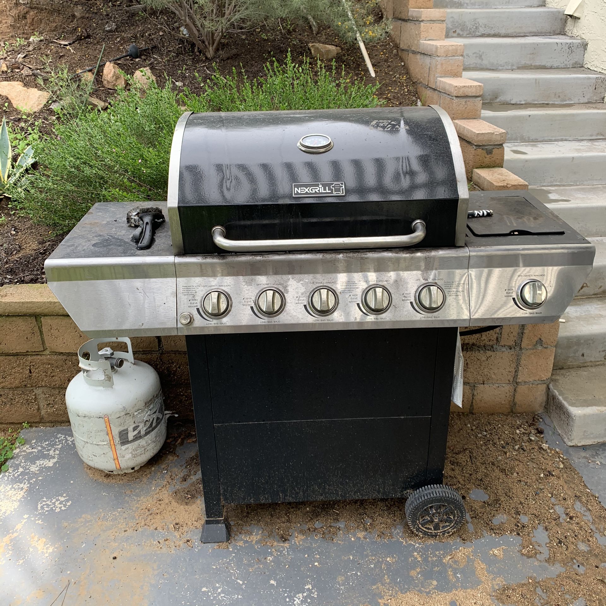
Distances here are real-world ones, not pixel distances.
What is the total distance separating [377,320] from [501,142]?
211 centimetres

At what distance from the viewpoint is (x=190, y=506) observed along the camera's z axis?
2.54 metres

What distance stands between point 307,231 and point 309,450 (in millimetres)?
946

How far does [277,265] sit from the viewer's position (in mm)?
1746

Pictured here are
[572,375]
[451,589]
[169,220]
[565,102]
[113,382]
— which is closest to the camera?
[169,220]

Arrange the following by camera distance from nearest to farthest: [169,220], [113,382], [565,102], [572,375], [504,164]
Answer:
[169,220]
[113,382]
[572,375]
[504,164]
[565,102]

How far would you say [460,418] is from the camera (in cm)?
302

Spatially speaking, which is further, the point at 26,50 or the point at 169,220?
the point at 26,50

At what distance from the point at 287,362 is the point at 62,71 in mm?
4032

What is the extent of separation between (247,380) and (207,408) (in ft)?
0.69

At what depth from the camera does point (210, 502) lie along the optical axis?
231 centimetres

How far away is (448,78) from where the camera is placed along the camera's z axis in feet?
13.3

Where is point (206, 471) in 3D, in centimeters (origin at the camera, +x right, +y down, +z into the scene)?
(-40, 69, 224)

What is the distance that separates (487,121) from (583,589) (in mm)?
3253

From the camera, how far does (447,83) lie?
3.89 meters

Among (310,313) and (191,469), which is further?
(191,469)

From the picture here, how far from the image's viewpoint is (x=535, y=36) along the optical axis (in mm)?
5035

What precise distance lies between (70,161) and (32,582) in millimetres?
2180

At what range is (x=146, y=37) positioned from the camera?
17.5 ft

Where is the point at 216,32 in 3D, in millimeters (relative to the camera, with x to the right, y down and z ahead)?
(-775, -2431, 4895)

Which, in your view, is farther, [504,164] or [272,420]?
[504,164]

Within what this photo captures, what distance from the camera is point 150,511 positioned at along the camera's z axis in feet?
8.26

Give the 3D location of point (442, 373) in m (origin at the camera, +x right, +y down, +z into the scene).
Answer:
(0.53, 0.27, 2.08)
